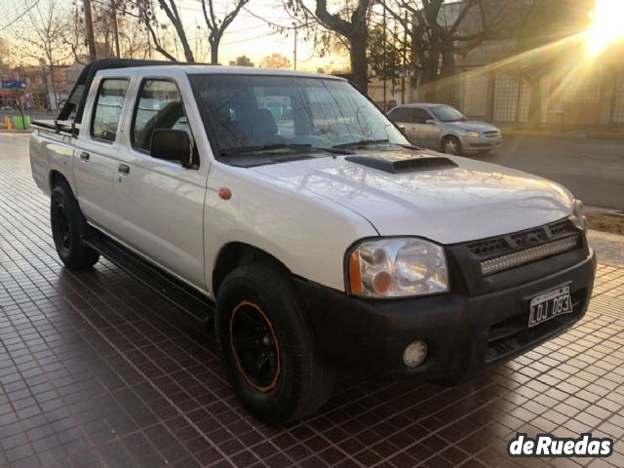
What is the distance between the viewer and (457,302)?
2.48m

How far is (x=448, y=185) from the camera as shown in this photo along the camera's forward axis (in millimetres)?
2988

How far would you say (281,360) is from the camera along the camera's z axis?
2822 millimetres

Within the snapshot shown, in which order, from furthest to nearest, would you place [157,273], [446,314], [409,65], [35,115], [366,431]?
[35,115], [409,65], [157,273], [366,431], [446,314]

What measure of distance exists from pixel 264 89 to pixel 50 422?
249 cm

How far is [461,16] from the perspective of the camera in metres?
20.0

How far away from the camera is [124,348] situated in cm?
406

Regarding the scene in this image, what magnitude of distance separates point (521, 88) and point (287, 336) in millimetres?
34290

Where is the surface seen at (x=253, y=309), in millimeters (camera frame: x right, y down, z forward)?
(-314, 409, 3010)

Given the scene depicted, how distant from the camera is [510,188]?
3.08 meters

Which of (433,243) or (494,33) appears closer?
(433,243)

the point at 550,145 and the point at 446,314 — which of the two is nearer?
the point at 446,314

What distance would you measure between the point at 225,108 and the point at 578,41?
28.4m

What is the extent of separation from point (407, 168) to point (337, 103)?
118 centimetres

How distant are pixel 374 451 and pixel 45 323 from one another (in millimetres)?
3007

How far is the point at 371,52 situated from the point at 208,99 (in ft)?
91.7

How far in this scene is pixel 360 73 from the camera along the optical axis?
524 inches

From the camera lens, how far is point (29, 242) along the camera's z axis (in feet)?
22.9

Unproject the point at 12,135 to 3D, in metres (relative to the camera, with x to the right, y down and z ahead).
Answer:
(-14.26, -4.71, 26.42)

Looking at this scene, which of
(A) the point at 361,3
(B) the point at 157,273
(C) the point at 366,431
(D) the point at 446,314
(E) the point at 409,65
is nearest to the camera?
(D) the point at 446,314

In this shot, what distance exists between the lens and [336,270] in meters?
2.49

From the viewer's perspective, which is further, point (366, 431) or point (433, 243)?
point (366, 431)

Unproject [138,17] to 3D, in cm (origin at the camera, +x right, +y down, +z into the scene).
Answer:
(-544, -682, 1747)
